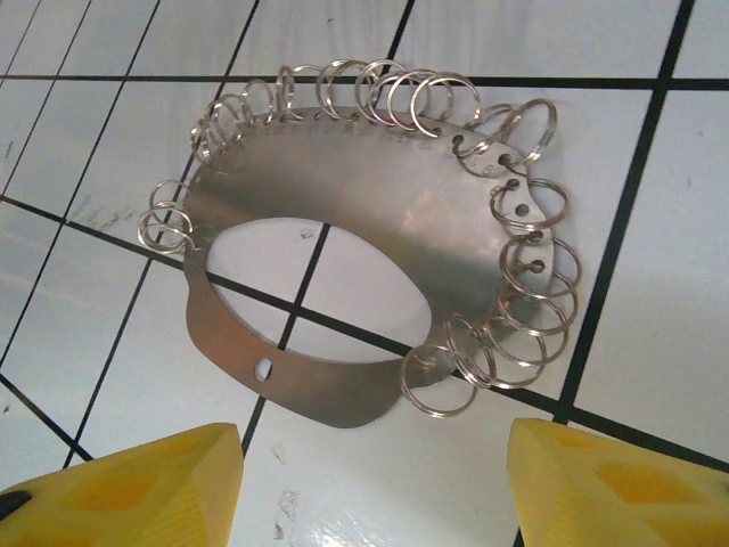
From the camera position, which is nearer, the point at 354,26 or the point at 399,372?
the point at 399,372

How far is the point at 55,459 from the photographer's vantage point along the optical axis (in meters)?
0.222

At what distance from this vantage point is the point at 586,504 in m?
0.062

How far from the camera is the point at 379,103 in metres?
0.182

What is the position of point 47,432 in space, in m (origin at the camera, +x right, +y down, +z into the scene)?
(-0.164, 0.080, 0.231)

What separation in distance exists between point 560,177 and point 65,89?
357 mm

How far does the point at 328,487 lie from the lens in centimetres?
14.8

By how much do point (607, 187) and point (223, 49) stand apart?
8.33 inches

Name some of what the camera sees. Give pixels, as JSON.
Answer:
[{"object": "keyring", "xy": [387, 245]}]

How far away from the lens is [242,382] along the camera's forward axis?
0.582 feet

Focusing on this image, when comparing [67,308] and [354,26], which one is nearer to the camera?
[354,26]

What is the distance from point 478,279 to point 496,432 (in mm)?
46

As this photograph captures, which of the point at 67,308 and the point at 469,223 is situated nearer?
the point at 469,223

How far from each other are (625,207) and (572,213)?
14 millimetres

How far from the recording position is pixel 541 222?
0.137 meters

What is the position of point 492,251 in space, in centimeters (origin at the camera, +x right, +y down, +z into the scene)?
(4.1, -0.9, 14.3)

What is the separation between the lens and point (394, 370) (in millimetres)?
148

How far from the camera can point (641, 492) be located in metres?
0.071
